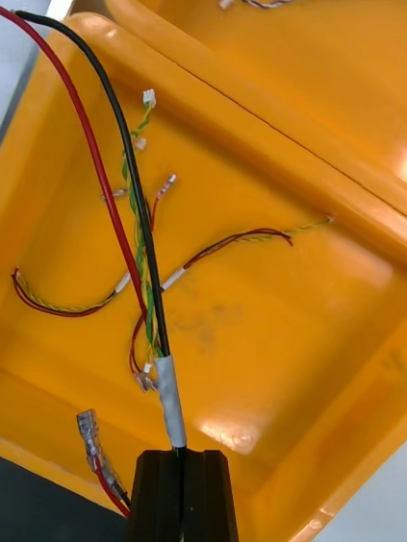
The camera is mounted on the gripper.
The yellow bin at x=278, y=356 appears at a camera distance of 13 in.
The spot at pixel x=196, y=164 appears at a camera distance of 11 in.
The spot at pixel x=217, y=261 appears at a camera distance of 12 in.
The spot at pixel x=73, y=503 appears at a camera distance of 50 in.
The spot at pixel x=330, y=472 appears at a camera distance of 12 in.
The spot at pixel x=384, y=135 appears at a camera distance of 11 in.
